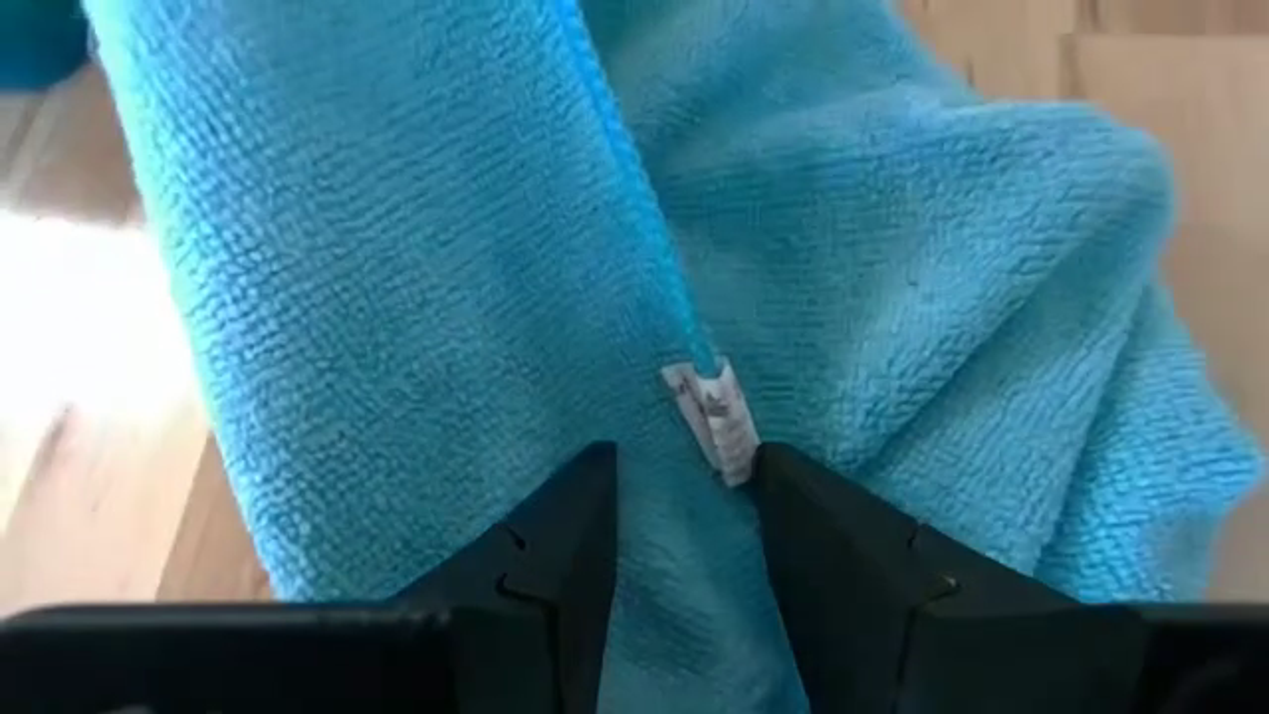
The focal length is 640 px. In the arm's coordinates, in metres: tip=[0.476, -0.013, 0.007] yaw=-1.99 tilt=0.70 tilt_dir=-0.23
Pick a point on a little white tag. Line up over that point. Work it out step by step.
Little white tag: at (710, 415)
Spot straight below the gripper: (698, 474)
Error right in the picture ≈ 0.003 m
Error up in the picture ≈ 0.008 m
Picture right, in the arm's axes = (cos(yaw), sin(yaw)) = (cos(-1.99), sin(-1.99)) = (-0.407, -0.913)
Picture up, in the arm's axes = (-sin(yaw), cos(yaw)) = (0.913, -0.407)
Move = error right · picture right + error up · picture up = 0.003 · (-0.407, -0.913) + 0.008 · (0.913, -0.407) = (0.006, -0.006) m
Target = tip + move = (0.476, -0.013) + (0.006, -0.006) = (0.482, -0.019) m
Distance to move = √(0.006² + (-0.006)²) = 0.008 m
Already lined up (within 0.02 m)? 0.008 < 0.02, so yes
